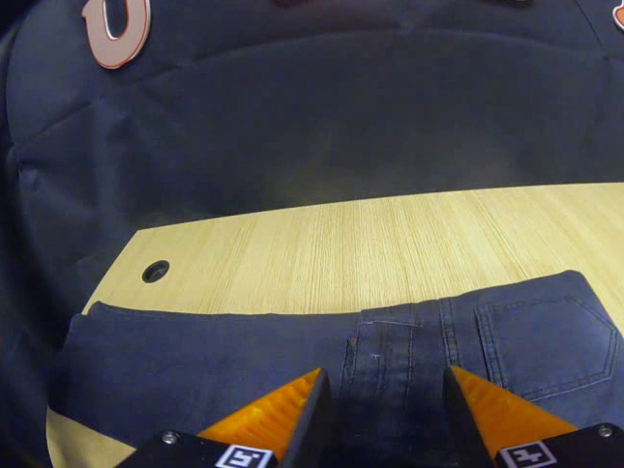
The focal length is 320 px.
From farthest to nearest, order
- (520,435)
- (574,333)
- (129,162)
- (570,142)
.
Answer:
(129,162), (570,142), (574,333), (520,435)

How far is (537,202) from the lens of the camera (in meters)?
0.426

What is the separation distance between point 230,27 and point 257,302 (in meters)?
0.443

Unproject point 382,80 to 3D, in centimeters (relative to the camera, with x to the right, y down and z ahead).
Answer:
(8.7, -24.5, 37.9)

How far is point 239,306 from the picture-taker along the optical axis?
1.341 feet

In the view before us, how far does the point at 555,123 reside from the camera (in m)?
0.358

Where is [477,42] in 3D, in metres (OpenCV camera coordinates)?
(0.204, -0.305, 0.302)

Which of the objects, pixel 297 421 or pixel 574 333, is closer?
pixel 297 421

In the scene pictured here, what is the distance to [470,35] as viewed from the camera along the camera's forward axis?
0.297 meters

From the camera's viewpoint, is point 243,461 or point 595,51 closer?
point 243,461

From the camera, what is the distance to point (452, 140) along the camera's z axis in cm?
43.0

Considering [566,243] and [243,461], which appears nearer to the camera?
[243,461]

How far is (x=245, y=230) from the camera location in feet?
1.830

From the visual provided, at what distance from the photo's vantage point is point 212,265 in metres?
0.500

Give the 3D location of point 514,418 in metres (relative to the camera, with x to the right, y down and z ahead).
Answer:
(0.067, 0.076, 0.074)

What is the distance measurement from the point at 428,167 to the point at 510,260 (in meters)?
0.220

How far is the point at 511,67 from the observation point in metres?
0.315

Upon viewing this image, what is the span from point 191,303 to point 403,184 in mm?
405

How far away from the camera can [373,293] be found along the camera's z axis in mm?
371

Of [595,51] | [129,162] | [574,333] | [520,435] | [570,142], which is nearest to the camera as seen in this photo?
[520,435]

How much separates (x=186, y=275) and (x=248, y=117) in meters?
0.302

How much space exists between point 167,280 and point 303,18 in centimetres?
49.3

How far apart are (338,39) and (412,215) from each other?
330mm
